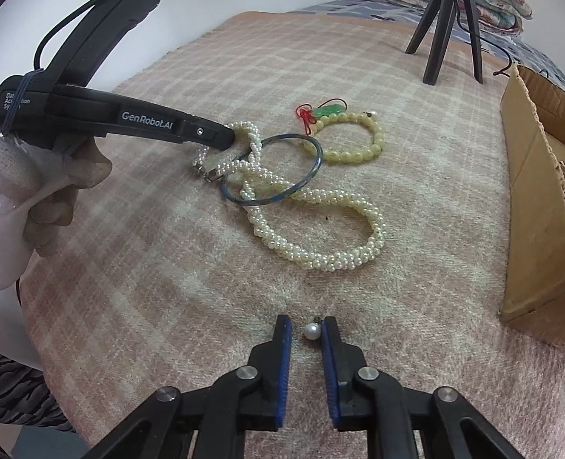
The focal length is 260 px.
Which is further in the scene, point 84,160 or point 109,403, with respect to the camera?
point 84,160

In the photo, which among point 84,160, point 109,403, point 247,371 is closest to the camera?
point 247,371

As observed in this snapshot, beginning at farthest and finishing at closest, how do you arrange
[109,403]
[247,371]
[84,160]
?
[84,160] → [109,403] → [247,371]

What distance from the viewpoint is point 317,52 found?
29.5cm

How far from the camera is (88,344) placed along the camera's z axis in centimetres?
12.9

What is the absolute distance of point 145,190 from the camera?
7.59 inches

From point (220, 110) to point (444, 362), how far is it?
26.5 cm

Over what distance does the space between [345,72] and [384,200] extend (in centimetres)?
19.1

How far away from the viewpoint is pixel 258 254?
143 millimetres

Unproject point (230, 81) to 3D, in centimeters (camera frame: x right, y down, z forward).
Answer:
(-6.3, -17.4, 26.9)

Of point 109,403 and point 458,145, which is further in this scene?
point 458,145

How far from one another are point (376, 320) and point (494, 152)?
0.580 ft

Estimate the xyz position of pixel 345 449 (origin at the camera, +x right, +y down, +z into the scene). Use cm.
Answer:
(2.6, 9.6, 8.3)

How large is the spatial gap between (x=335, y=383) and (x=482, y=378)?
0.285 ft

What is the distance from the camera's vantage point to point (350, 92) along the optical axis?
0.22 metres

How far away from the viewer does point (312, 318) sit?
0.389 feet

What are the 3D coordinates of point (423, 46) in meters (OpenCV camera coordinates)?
(0.226, -0.318, 0.312)

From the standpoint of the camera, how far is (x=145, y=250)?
16.0 cm

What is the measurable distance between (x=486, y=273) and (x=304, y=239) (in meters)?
0.11

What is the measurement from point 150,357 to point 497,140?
310 mm

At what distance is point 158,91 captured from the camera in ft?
0.99

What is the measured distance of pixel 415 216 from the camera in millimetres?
138

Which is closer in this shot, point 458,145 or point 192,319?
point 192,319
